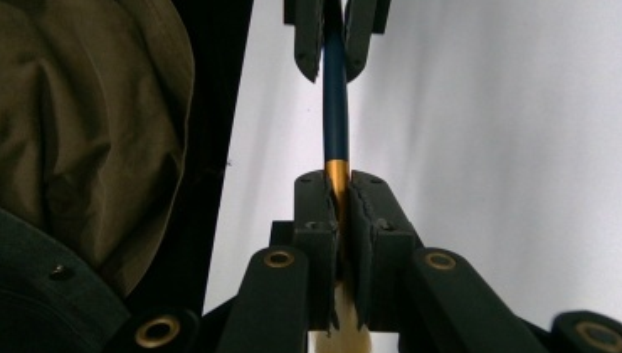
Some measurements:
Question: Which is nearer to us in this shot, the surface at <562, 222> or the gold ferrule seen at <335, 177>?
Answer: The gold ferrule seen at <335, 177>

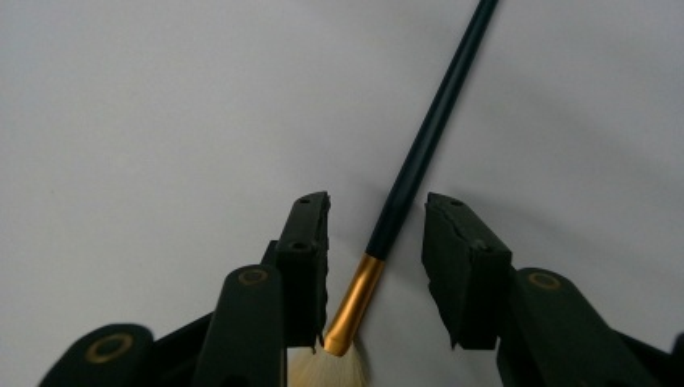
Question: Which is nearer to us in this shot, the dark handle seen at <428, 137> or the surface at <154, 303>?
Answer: The dark handle seen at <428, 137>

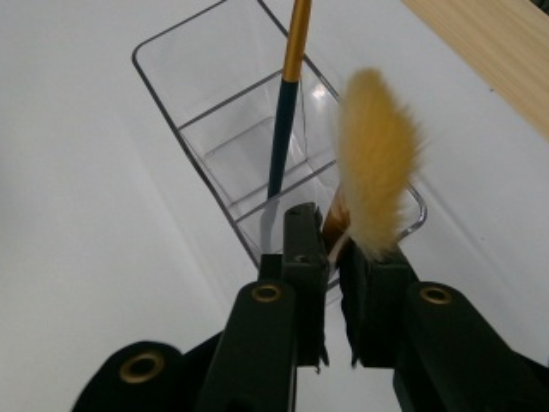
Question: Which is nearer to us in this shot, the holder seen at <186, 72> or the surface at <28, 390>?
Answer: The holder seen at <186, 72>

